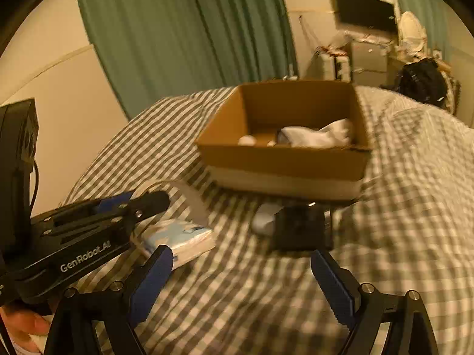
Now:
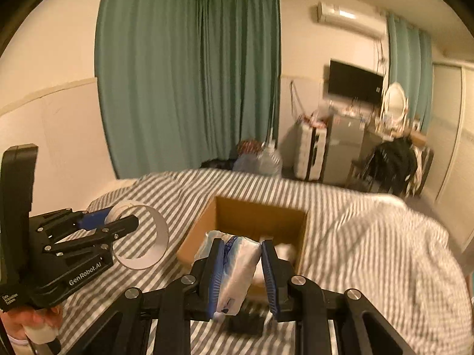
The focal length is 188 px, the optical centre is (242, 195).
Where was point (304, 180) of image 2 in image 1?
hidden
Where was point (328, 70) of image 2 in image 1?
[335, 1]
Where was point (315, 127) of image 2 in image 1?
[335, 55]
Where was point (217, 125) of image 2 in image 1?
[233, 70]
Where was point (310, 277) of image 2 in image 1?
[377, 164]
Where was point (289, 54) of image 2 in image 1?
out of view
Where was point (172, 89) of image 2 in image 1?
[176, 42]
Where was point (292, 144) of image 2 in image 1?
[315, 75]
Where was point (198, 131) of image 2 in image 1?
[214, 79]
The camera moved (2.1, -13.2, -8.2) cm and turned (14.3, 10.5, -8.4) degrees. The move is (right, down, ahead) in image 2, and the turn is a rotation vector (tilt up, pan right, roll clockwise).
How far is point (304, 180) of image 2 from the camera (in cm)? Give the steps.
In image 1: hidden, so can't triangulate
Depth ≈ 202.3 cm
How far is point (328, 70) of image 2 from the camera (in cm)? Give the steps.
In image 1: (335, 1)
Lens distortion: too large to triangulate
Depth ≈ 165.9 cm
